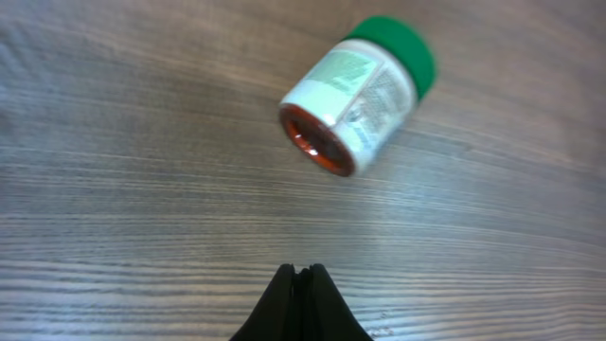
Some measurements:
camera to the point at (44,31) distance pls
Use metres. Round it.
That's 0.16 metres.
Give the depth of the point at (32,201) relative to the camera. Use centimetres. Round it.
The point at (32,201) sits about 17 centimetres away.
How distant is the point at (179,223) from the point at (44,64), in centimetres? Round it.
About 11 centimetres apart.
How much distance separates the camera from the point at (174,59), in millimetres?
189 millimetres or so.
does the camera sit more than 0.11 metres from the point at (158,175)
yes
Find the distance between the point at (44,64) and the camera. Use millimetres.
Roughly 165 millimetres.
